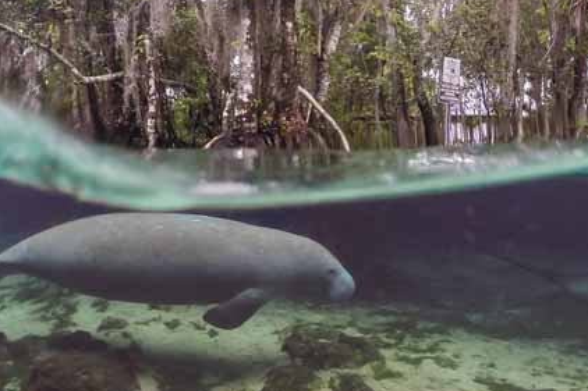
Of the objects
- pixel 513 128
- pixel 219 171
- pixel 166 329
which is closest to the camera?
pixel 166 329

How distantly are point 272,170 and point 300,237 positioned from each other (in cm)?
168

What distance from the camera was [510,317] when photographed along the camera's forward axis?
6633mm

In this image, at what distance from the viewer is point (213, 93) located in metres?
9.85

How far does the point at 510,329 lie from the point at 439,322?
0.82 m

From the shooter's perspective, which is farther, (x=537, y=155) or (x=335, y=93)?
(x=335, y=93)

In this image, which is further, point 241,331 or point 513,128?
point 513,128

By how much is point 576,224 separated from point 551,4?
14.5ft

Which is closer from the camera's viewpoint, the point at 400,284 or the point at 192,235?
the point at 192,235

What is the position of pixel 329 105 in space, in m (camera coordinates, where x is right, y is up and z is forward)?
(0.65, 1.70, 10.97)

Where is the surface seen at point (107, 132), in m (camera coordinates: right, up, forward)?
(-2.96, 0.99, 9.00)

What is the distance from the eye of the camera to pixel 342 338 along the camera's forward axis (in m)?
5.19

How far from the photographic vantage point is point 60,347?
15.6 feet

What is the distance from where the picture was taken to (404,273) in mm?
7133

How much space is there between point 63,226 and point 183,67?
18.8ft

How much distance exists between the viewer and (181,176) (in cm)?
606

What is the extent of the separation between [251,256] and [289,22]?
6.20m

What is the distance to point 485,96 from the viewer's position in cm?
1175

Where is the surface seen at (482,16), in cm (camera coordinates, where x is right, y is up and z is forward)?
(359, 343, 1140)

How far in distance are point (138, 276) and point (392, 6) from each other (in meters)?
8.71

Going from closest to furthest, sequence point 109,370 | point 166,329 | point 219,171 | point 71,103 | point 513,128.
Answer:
point 109,370 < point 166,329 < point 219,171 < point 71,103 < point 513,128

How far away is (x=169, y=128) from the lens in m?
9.85

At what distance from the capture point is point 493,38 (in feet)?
37.8
